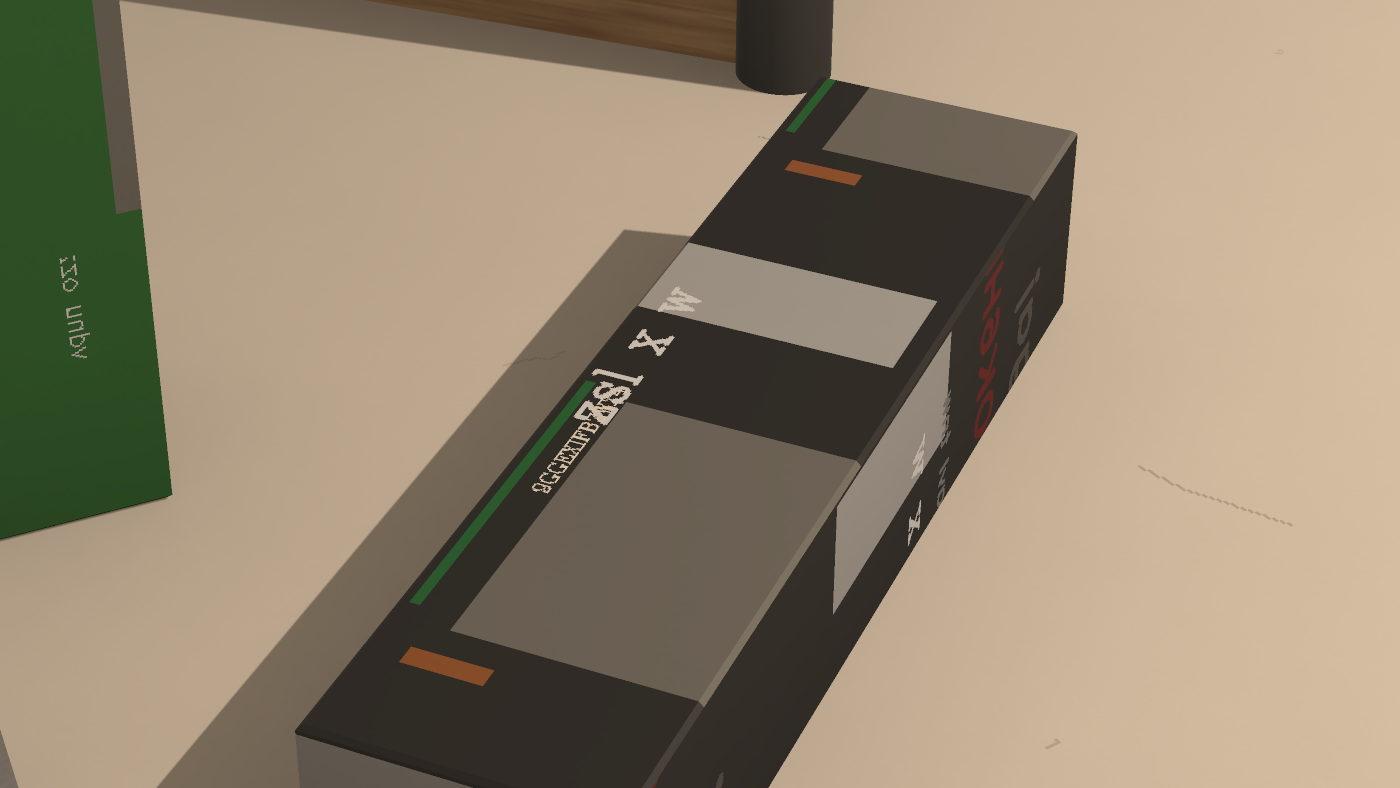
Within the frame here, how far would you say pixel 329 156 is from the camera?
621mm

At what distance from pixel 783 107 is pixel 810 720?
183 millimetres

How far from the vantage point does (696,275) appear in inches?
20.48

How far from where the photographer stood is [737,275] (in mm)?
520

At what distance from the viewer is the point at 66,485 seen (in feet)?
1.709

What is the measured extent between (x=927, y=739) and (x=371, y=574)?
95 millimetres

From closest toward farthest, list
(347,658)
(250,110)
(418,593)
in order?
(418,593) → (347,658) → (250,110)

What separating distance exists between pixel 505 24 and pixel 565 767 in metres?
0.272

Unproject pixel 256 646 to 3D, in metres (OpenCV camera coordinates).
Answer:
(-0.069, 0.039, 0.501)

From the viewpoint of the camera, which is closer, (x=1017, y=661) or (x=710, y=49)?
(x=1017, y=661)

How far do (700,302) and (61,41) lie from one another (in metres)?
0.108

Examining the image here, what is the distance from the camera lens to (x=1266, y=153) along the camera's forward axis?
0.624 meters

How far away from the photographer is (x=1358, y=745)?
48.4cm

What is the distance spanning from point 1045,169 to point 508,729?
0.167m

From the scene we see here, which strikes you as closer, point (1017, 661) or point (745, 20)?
point (1017, 661)

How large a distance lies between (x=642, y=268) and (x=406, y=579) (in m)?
0.098

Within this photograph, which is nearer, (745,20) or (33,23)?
(33,23)

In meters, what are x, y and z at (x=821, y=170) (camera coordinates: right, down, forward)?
(0.021, -0.038, 0.547)

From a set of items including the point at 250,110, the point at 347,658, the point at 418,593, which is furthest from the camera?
the point at 250,110

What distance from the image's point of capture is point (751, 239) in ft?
1.736

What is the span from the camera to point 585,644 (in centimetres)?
44.4

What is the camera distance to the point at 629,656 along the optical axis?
44.2cm

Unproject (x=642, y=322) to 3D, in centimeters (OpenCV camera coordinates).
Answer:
(-0.9, -1.1, 50.9)
